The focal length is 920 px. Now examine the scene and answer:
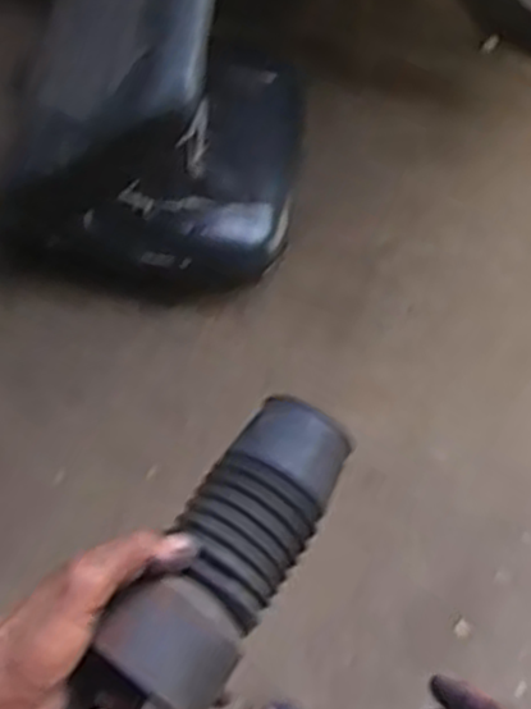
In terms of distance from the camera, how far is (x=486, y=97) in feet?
5.87

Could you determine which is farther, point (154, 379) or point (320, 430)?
point (154, 379)

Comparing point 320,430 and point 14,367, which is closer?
point 320,430

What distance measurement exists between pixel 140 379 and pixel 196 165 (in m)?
0.36

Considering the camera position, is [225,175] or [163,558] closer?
[163,558]

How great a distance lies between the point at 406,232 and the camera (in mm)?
1623

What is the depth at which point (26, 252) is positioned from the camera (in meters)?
1.45

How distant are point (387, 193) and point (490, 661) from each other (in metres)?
0.76

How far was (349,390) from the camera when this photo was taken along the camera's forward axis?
152.4 centimetres

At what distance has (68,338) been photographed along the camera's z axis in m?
1.46

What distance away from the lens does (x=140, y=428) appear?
1.48m

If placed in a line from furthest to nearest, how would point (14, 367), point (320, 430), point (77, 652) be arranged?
point (14, 367)
point (320, 430)
point (77, 652)

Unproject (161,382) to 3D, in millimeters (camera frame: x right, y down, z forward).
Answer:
(-169, 44, 1493)

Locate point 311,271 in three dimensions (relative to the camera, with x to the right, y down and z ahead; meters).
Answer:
(0.076, -0.140, 1.567)

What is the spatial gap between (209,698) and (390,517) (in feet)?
3.37

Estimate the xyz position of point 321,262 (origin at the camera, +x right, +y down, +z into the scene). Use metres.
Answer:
(0.093, -0.156, 1.575)

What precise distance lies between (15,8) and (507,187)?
1.04m

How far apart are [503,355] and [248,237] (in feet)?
1.52

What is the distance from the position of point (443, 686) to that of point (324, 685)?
3.069 feet

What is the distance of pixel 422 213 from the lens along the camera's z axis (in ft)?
5.37

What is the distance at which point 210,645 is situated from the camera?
47.4 centimetres

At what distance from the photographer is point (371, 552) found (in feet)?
4.78

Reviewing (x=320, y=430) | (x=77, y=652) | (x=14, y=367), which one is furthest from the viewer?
(x=14, y=367)
